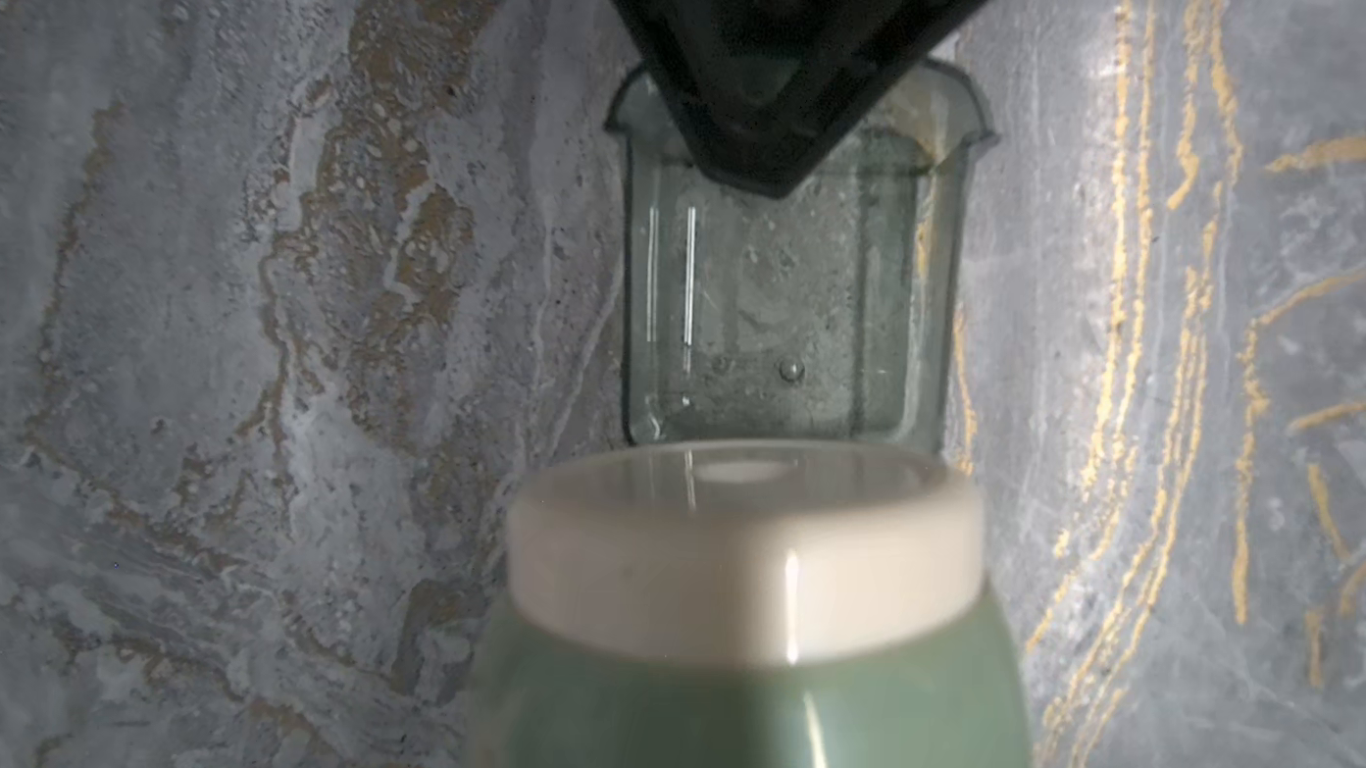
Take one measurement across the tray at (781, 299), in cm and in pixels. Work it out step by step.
True size ≈ 6.2 cm
Opposite edges: (625, 267), (958, 254)
Size in pixels = √((958 − 625)² + (267 − 254)²) = 333 px
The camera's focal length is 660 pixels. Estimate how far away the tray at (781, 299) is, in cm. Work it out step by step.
Distance = focal length × true size ÷ size in pixels = 660 × 6.2 ÷ 333 = 12.3 cm
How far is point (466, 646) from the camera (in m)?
0.138
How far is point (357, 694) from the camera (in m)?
0.142
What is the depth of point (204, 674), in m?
0.145
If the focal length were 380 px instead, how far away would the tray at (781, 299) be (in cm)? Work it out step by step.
Distance = focal length × true size ÷ size in pixels = 380 × 6.2 ÷ 333 = 7.1 cm
